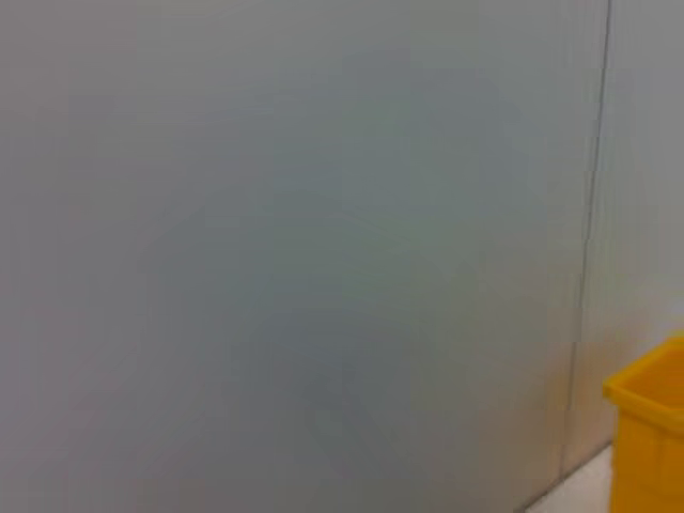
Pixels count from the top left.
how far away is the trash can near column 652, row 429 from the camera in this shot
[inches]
The depth is 13.7 in.
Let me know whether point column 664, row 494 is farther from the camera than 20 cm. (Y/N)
Y.
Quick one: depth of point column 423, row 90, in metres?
Its depth is about 0.264 m.
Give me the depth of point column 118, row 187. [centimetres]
It's roughly 19.8 cm from the lens.
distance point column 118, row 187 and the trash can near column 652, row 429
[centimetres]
About 29.9 cm.
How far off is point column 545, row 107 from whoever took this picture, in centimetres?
Point column 545, row 107 sits about 31.8 cm away.
